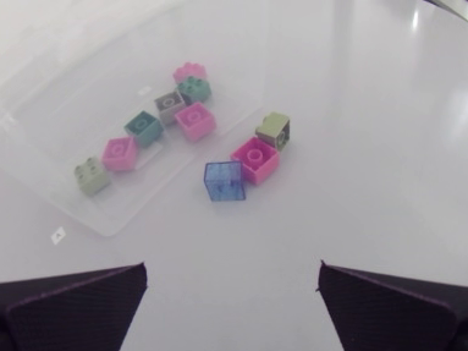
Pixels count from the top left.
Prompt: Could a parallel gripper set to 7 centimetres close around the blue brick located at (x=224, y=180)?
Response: Yes.

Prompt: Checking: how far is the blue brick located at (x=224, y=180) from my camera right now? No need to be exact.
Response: The blue brick located at (x=224, y=180) sits about 0.23 metres away.

